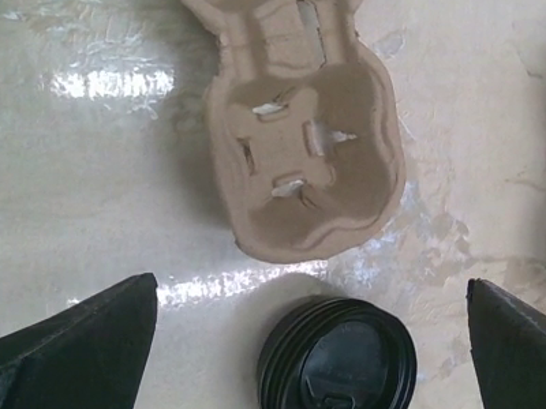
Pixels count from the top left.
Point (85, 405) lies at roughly 11.0 centimeters from the camera.
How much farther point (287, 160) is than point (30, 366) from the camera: 20.7 centimeters.
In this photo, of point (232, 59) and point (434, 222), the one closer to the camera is point (232, 59).
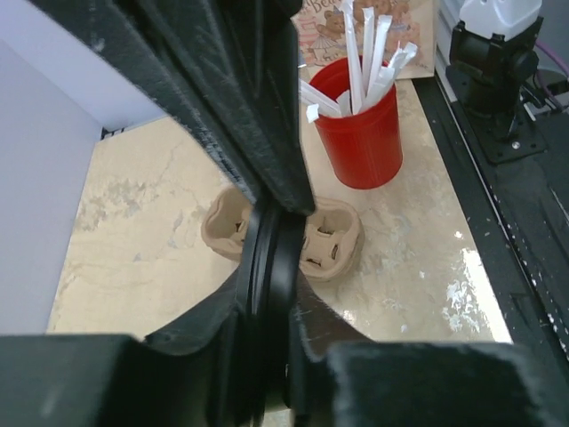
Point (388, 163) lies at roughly 47.6 centimeters from the camera.
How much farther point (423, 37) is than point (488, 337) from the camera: 13.2 centimeters.
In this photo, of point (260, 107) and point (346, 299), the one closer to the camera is point (260, 107).
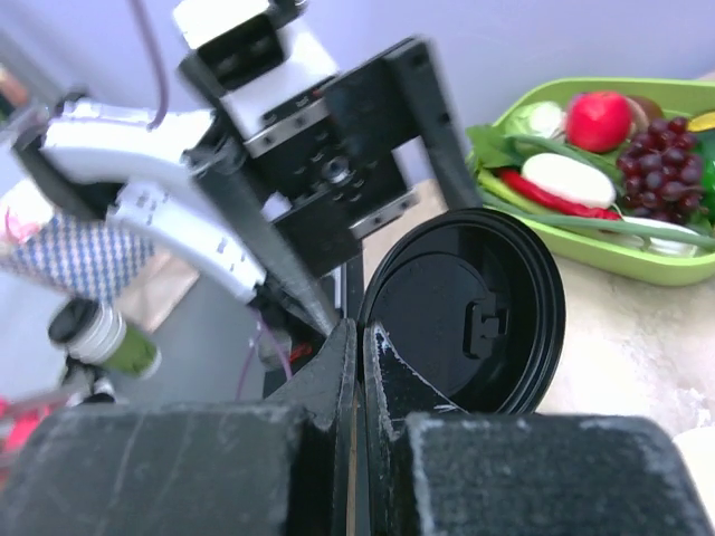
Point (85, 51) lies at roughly 65.2 centimeters from the camera.
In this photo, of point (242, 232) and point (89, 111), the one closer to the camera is point (242, 232).
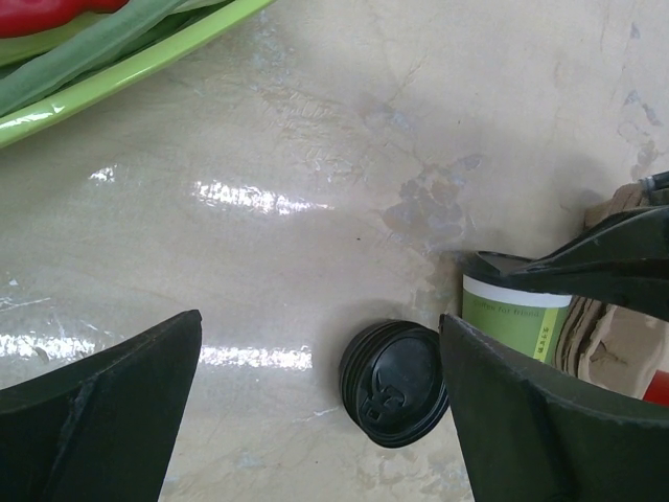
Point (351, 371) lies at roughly 29.8 centimeters from the camera.
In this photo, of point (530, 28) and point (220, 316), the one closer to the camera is point (220, 316).
